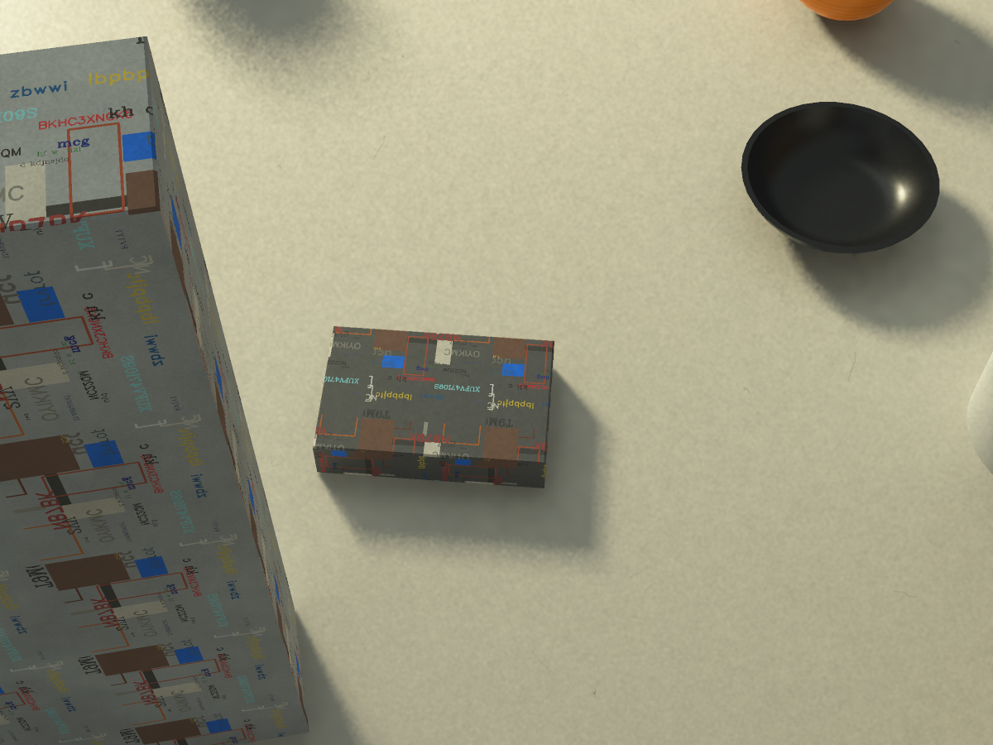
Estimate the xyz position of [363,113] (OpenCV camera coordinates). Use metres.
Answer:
(-0.069, -0.134, 0.778)

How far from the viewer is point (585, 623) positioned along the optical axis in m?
0.620

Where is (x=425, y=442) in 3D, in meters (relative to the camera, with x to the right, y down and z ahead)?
(-0.030, 0.030, 0.643)

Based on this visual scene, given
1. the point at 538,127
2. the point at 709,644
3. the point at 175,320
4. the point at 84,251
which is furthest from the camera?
the point at 538,127

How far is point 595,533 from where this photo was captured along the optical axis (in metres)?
0.643

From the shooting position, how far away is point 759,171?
0.740 meters

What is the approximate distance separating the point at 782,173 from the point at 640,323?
4.56 inches

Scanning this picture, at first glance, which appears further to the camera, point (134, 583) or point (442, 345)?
point (442, 345)

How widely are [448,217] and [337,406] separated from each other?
133 mm

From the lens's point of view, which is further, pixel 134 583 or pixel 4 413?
pixel 134 583

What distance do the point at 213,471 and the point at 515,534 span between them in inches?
9.56

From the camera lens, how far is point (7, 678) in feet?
1.656

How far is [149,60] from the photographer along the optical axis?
0.354 metres

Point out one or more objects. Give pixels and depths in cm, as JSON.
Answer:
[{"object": "bowl", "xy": [840, 177], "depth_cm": 74.9}]

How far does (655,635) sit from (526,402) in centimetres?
11.4

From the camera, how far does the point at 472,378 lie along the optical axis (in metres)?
0.661

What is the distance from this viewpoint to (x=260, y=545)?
1.572 ft

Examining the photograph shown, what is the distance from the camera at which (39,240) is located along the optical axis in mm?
329
